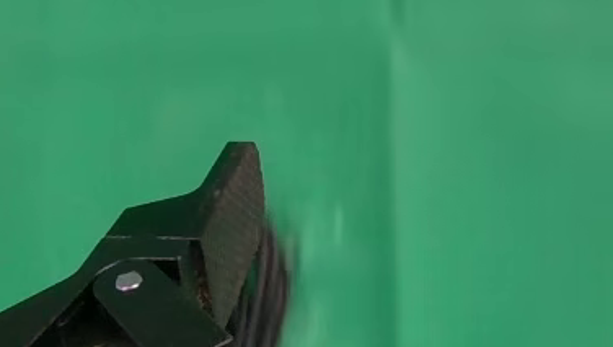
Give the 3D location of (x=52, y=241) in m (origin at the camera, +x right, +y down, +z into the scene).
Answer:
(-0.117, 0.031, 0.368)

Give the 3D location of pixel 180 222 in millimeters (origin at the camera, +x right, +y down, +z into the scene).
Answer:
(-21, 8, 128)

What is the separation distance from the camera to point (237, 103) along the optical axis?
357mm

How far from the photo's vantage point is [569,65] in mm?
331

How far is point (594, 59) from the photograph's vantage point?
1.081ft

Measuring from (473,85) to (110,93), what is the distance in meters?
0.177

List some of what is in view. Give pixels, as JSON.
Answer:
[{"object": "cable", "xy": [274, 285]}]

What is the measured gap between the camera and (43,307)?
0.112 m

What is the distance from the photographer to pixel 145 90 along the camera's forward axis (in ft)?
1.198

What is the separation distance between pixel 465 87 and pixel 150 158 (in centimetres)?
15.6

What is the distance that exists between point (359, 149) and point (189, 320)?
250 millimetres

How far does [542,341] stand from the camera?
0.329m

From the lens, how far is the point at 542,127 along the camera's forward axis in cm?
33.2

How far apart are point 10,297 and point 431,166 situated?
8.14 inches

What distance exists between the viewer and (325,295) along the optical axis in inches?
13.64
